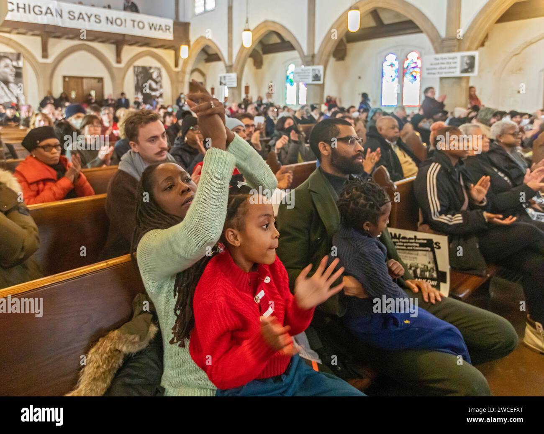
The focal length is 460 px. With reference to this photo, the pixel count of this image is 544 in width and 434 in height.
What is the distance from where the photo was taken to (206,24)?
16016mm

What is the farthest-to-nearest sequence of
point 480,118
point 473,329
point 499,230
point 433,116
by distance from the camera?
point 433,116 → point 480,118 → point 499,230 → point 473,329

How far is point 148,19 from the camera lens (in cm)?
1570

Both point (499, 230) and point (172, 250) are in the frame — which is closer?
point (172, 250)

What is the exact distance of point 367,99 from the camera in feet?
38.4

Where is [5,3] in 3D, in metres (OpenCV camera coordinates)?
(-1.14, -0.92, 1.99)

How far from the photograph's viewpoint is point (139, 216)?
1.55 m

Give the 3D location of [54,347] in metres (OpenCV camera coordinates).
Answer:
(-0.65, 0.39, 1.38)

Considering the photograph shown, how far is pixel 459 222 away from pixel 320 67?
9.46 metres

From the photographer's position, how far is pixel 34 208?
238 cm

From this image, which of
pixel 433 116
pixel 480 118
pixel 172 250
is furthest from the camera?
pixel 433 116

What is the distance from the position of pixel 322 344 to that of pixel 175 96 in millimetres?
17874

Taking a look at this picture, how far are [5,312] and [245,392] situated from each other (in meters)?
0.70

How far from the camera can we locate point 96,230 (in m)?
2.70

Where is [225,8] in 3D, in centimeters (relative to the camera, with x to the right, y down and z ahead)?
(-146, -658, 1470)

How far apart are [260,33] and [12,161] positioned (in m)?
11.0

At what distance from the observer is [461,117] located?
810 cm

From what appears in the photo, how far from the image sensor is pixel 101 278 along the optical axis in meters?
1.55

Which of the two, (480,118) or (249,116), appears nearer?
(249,116)

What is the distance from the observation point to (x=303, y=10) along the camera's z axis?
12.4 meters

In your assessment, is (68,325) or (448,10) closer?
(68,325)

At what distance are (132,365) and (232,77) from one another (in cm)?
1322

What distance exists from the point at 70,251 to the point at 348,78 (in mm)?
14512
